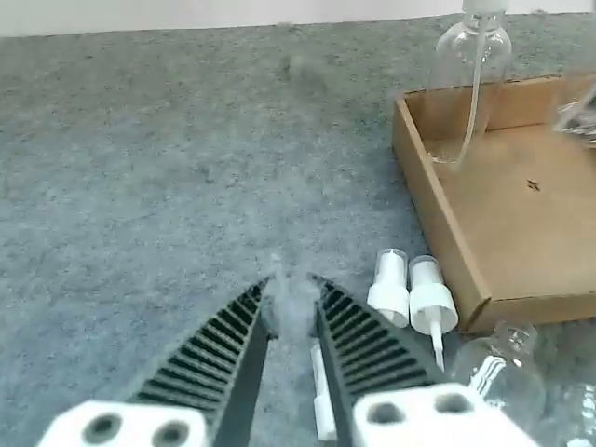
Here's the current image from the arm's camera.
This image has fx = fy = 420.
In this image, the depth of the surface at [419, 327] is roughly 215 millimeters.
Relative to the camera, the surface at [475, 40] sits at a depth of 225 millimeters.
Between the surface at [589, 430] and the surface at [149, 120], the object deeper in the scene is the surface at [149, 120].
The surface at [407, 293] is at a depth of 227 millimeters.
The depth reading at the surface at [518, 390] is 208 millimeters.
